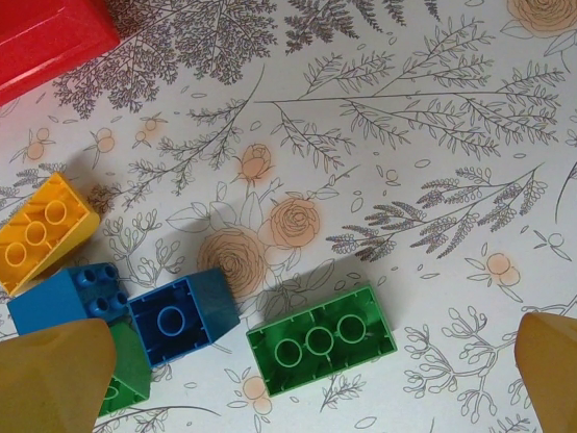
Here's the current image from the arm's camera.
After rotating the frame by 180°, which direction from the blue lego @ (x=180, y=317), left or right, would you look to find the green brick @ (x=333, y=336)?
Left
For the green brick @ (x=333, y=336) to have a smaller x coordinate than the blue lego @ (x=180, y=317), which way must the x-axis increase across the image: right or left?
Left
